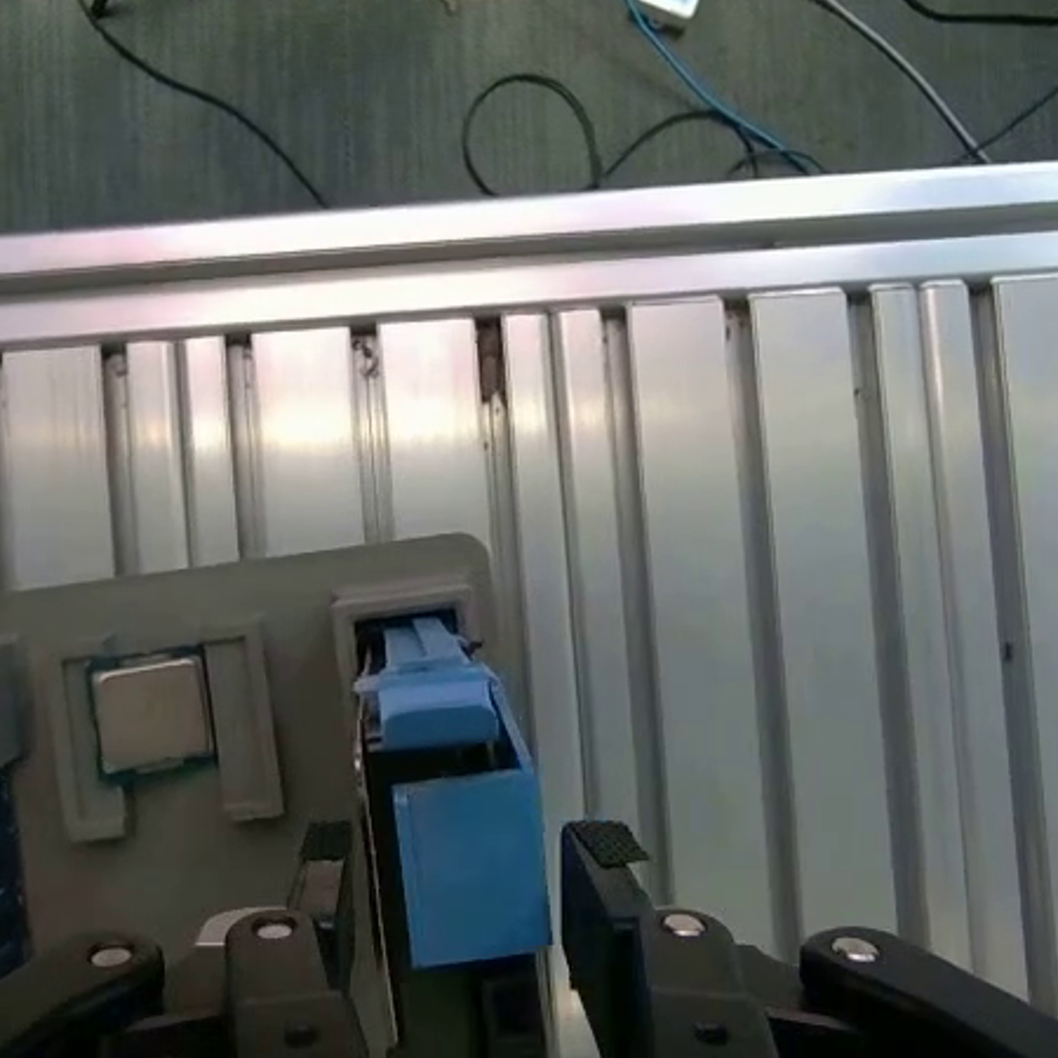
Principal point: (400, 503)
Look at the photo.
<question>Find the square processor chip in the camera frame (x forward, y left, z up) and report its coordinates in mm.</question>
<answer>(274, 73, -62)</answer>
